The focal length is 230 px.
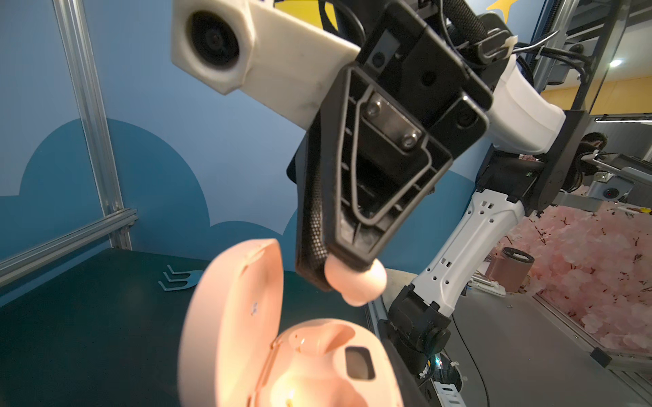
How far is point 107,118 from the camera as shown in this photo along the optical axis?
1.816 feet

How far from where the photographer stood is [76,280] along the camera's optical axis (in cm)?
51.3

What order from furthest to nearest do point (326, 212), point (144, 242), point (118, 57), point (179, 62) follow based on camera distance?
point (144, 242)
point (118, 57)
point (179, 62)
point (326, 212)

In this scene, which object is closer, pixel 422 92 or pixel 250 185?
pixel 422 92

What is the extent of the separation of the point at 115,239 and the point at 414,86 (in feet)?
2.724

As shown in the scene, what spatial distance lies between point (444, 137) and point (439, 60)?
0.094ft

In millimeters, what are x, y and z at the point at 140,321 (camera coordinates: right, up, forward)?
(-350, -170, 442)

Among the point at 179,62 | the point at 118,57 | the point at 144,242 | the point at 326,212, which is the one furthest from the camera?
the point at 144,242

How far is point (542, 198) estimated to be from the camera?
0.321 m

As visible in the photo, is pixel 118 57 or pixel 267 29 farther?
pixel 118 57

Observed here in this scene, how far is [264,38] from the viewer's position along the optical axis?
0.103 m

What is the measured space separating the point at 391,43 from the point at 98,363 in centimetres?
54.5

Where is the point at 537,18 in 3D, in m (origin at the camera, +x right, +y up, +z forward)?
(0.476, 0.429, 0.506)

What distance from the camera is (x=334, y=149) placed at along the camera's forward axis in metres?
0.084

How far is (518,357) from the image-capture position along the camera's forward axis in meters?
0.499

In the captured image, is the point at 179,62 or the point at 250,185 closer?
the point at 179,62

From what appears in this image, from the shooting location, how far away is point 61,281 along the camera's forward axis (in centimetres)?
50.4

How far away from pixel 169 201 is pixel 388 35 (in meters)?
0.702

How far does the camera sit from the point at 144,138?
57.4 cm

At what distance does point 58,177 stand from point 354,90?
2.337ft

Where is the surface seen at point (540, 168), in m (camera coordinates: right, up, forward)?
(0.305, 0.077, 0.316)

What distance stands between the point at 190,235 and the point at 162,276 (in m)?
0.145

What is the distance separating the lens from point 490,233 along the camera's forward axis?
13.55 inches
